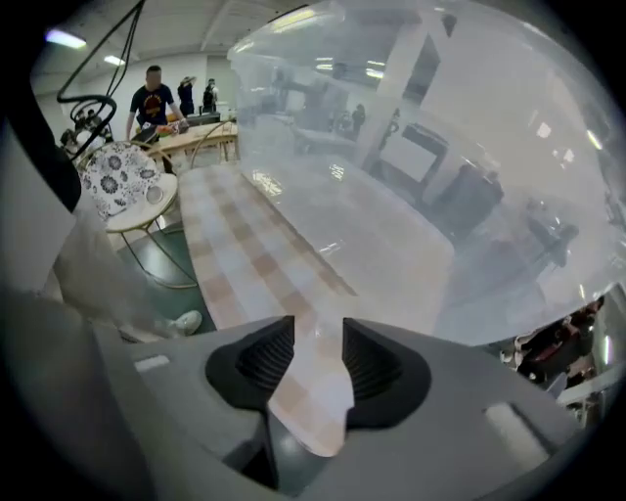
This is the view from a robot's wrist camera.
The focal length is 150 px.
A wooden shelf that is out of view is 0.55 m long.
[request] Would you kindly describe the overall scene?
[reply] This is a wide fisheye view from a gripper inside a bright indoor space with ceiling lights. A large, see-through whitish object fills much of the right side, above a surface with a checked covering. A chair and a few people are visible in the background on the left.
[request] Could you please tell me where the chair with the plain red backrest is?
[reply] Its backrest is white with dark flowers.
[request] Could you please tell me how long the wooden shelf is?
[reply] The wooden shelf is 0.55 m long.
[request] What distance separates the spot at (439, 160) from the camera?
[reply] Around 29.1 centimetres.
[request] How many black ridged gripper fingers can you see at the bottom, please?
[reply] There are two black ridged gripper fingers.
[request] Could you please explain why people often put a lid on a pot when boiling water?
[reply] A lid traps heat and steam, so the water boils faster.
